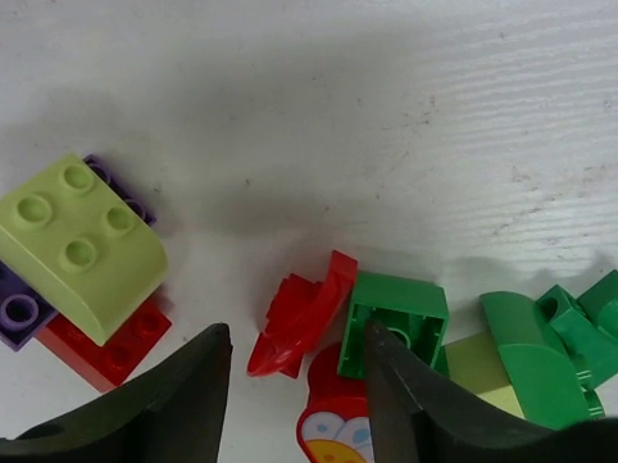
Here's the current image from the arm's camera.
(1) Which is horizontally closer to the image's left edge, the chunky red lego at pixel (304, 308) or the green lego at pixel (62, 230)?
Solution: the green lego
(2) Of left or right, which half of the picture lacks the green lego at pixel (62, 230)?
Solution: right
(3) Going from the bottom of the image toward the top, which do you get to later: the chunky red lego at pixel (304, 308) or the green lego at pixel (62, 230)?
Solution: the green lego
